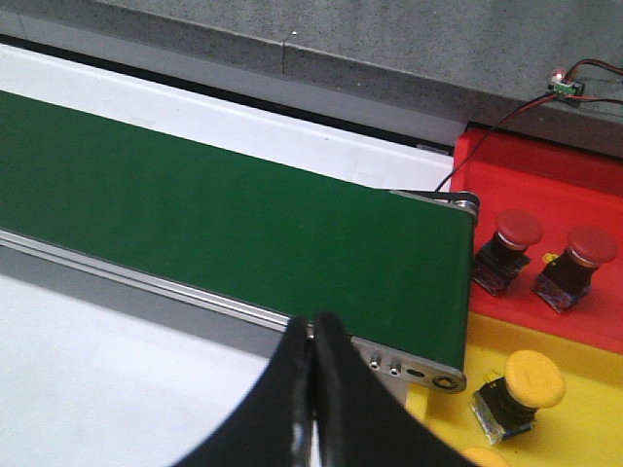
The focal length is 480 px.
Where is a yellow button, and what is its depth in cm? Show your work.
Location: (535, 381)
Edges: (505, 379), (564, 379)
Apparent size = 564 - 505 = 59 px
Actual size ≈ 3.6 cm
Depth = focal length * actual size / apparent size = 480 * 3.6 / 59 = 29.3 cm
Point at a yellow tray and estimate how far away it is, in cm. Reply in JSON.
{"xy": [578, 432], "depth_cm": 35.8}
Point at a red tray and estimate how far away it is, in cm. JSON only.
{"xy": [568, 187], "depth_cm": 54.4}
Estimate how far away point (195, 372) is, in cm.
37.1
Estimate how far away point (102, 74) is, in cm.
62.8
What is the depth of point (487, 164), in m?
0.560
